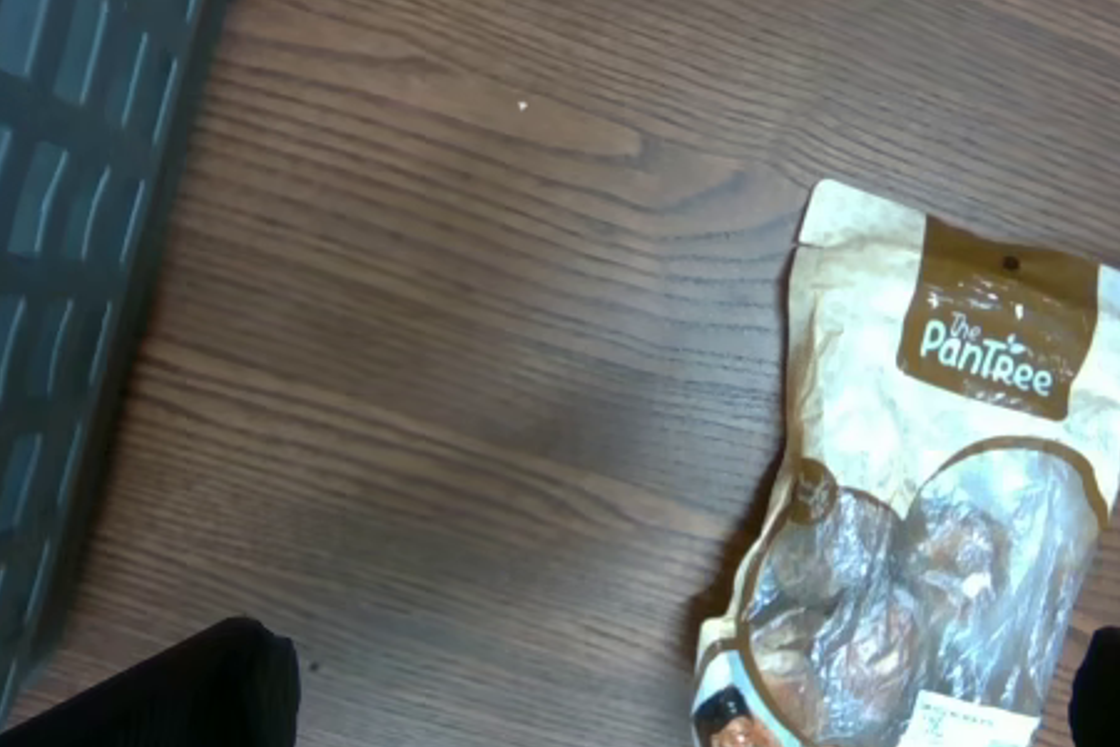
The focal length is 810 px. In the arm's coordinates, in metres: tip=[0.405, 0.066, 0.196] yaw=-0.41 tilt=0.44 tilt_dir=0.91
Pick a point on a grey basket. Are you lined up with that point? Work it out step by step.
Grey basket: at (43, 31)
Spot straight below the gripper: (598, 456)
Error right in the image ≈ -0.124 m
Error up in the image ≈ 0.105 m
Image right, in the arm's axes = (cos(yaw), sin(yaw)) = (cos(-0.41), sin(-0.41)) = (0.917, -0.399)
Image up, in the arm's axes = (-sin(yaw), cos(yaw)) = (0.399, 0.917)
Move = error right * image right + error up * image up = -0.124 * (0.917, -0.399) + 0.105 * (0.399, 0.917) = (-0.072, 0.146) m
New position = tip + move = (0.405, 0.066) + (-0.072, 0.146) = (0.333, 0.212) m
Distance to move = sqrt((-0.072)^2 + 0.146^2) = 0.163 m
Lined up (within 0.02 m)? 0.163 >= 0.02, so no
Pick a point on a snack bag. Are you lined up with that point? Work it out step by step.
Snack bag: at (989, 354)
Spot straight below the gripper: (598, 456)
Error right in the image ≈ 0.138 m
Error up in the image ≈ 0.039 m
Image right, in the arm's axes = (cos(yaw), sin(yaw)) = (cos(-0.41), sin(-0.41)) = (0.917, -0.399)
Image up, in the arm's axes = (-sin(yaw), cos(yaw)) = (0.399, 0.917)
Move = error right * image right + error up * image up = 0.138 * (0.917, -0.399) + 0.039 * (0.399, 0.917) = (0.142, -0.019) m
New position = tip + move = (0.405, 0.066) + (0.142, -0.019) = (0.547, 0.047) m
Distance to move = sqrt(0.142^2 + (-0.019)^2) = 0.143 m
Lined up (within 0.02 m)? 0.143 >= 0.02, so no
